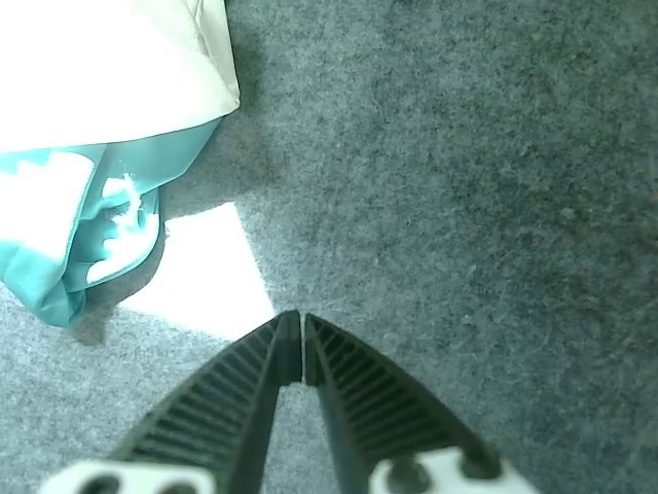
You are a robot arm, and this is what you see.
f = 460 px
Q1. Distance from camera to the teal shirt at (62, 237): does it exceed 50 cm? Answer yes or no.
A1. no

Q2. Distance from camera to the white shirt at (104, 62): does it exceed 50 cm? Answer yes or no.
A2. no

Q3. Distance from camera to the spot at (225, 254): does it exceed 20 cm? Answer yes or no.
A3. yes

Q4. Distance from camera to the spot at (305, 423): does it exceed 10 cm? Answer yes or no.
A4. yes

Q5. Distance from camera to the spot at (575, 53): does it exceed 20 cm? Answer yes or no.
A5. yes

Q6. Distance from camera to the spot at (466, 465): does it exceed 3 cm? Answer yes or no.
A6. yes

